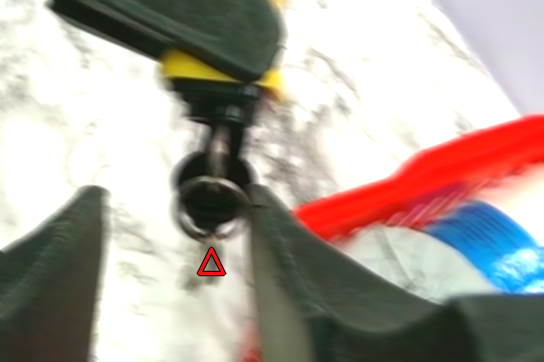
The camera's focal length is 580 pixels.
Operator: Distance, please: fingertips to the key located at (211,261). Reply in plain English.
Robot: The key located at (211,261) is 1.9 centimetres away.
